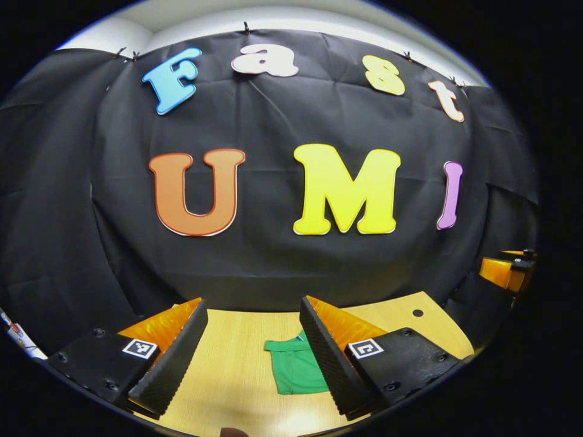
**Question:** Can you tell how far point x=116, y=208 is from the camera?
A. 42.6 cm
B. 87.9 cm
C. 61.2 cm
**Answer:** A.

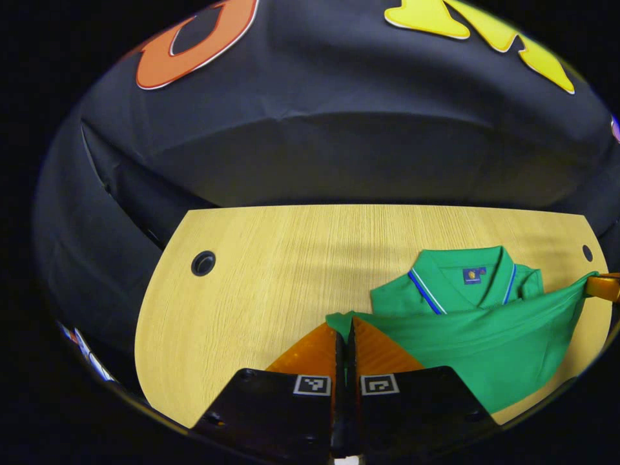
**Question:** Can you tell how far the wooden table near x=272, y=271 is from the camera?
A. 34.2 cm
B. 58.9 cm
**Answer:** A.

